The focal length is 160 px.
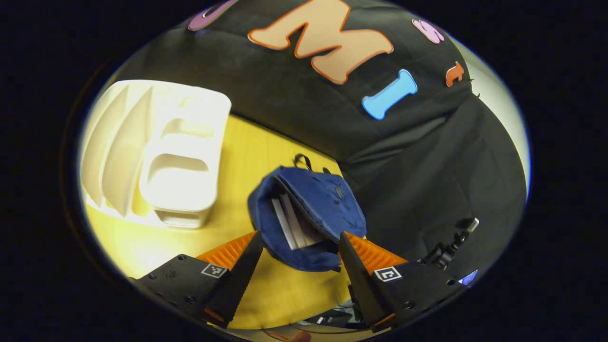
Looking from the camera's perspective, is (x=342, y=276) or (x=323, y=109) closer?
(x=342, y=276)

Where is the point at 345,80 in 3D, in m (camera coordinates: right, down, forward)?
(0.130, -0.340, 0.387)

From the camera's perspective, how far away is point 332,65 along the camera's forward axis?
329 millimetres

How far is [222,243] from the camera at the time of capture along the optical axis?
0.254 m

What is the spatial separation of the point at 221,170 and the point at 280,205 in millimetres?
184

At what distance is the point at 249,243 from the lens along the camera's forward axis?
0.370ft

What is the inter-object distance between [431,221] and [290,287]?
81.5 centimetres

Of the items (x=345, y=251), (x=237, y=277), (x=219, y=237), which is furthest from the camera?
(x=219, y=237)

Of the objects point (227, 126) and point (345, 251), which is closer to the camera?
point (345, 251)

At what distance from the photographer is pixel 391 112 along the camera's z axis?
54.1cm

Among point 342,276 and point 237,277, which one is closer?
point 237,277

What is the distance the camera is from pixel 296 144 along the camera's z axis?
68.2cm

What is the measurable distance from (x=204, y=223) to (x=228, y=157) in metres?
0.215

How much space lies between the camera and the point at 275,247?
0.305 m

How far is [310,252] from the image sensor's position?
0.339 metres

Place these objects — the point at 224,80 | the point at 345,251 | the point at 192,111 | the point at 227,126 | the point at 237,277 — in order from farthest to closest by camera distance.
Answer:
1. the point at 227,126
2. the point at 224,80
3. the point at 192,111
4. the point at 345,251
5. the point at 237,277

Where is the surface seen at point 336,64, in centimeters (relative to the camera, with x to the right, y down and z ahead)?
(9.1, -36.1, 32.6)

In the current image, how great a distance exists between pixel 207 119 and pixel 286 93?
11.95 inches

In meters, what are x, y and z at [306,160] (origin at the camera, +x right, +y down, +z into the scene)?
(0.006, -0.066, 0.625)

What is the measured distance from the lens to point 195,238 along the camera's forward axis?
221 mm

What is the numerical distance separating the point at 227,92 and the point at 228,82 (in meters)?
0.044

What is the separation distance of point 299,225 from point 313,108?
1.419 ft

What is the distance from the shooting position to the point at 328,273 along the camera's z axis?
374mm
